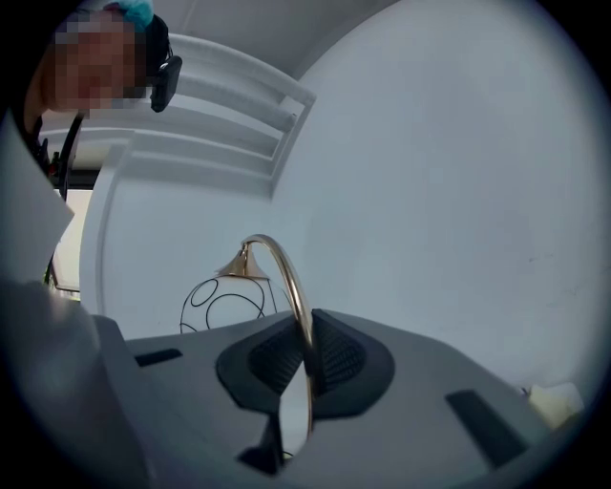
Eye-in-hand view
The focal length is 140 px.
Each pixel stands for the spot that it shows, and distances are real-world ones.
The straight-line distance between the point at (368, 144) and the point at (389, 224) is 26.1 cm.
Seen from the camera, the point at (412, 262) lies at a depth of 29.5 cm.
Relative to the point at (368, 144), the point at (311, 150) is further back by 20.4 cm.
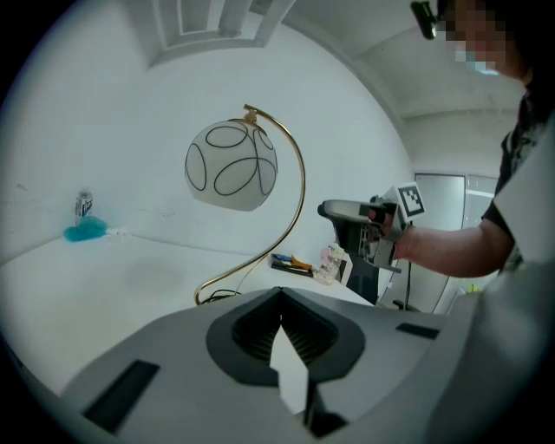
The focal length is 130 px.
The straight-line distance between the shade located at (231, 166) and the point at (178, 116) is 61.8 cm.
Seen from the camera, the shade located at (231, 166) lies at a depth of 12.7 cm.
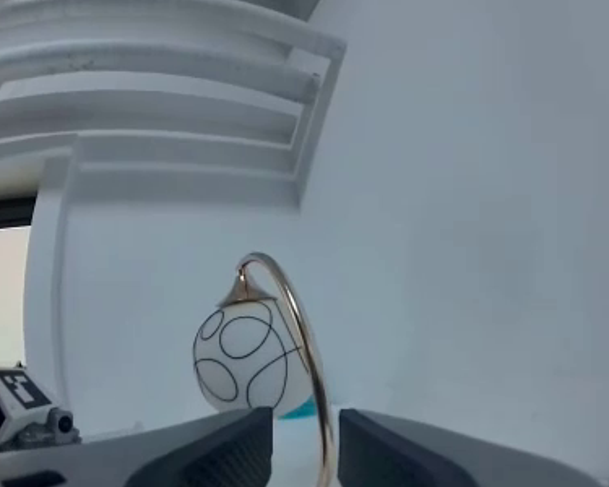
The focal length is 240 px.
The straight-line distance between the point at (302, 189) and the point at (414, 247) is 63.8 cm.
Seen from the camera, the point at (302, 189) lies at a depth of 107.9 cm.
